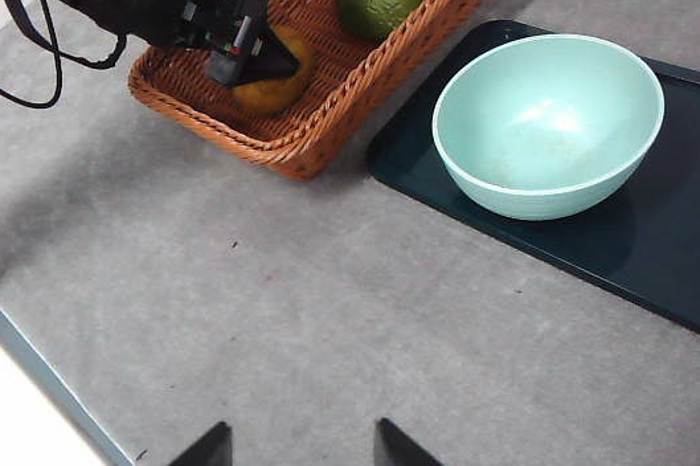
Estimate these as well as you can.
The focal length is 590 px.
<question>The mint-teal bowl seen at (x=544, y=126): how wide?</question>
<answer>11.8 centimetres</answer>
